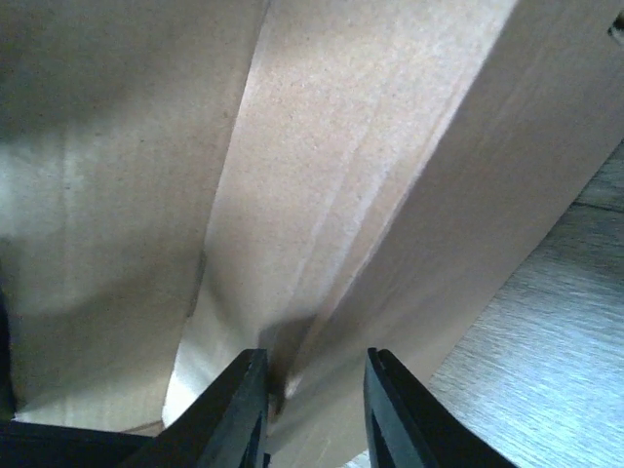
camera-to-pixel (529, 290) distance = 5in.
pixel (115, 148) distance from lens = 3in.
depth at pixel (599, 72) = 3in.
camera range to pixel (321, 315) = 3in.
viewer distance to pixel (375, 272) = 3in.
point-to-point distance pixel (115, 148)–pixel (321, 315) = 2in.
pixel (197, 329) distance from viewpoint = 5in.
